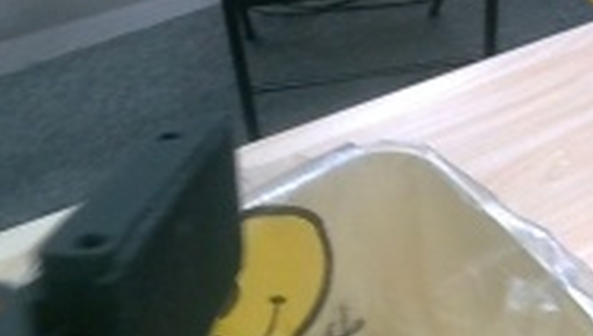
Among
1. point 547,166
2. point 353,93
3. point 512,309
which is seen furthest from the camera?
point 353,93

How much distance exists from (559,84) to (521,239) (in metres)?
0.28

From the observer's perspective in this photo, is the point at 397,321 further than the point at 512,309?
Yes

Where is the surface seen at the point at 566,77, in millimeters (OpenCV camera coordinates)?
(191, -64, 464)

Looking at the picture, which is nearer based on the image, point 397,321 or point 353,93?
point 397,321

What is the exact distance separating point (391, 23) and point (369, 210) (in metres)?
1.33

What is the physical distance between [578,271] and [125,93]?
1.38 meters

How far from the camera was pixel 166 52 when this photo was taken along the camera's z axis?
157.0 centimetres

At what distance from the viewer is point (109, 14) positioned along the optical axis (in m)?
1.68

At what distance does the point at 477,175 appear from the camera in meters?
0.42

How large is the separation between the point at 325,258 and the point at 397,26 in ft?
4.36

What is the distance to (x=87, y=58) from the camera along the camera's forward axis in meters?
1.59

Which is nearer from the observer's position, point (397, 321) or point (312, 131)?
point (397, 321)

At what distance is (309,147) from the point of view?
449 mm

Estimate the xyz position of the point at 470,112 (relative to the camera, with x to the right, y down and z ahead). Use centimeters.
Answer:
(11.8, -3.7, 45.2)

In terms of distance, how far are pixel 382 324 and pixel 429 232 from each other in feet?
0.20

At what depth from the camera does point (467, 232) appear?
9.26 inches

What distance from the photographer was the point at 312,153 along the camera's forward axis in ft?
1.46

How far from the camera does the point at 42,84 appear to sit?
1.54 meters

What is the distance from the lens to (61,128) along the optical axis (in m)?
1.45

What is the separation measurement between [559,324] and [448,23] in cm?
137.3

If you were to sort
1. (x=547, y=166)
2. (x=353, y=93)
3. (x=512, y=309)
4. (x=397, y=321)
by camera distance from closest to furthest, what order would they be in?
1. (x=512, y=309)
2. (x=397, y=321)
3. (x=547, y=166)
4. (x=353, y=93)

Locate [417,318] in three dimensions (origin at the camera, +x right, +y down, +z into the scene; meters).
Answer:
(0.051, 0.062, 0.287)
